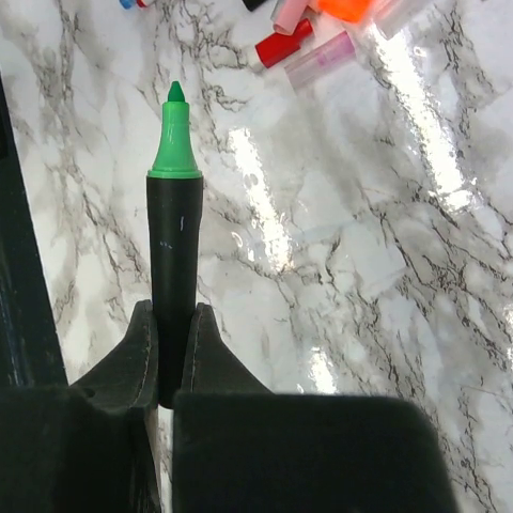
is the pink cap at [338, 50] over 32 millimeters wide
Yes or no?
No

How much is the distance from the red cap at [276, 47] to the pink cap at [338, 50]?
Approximately 37 millimeters

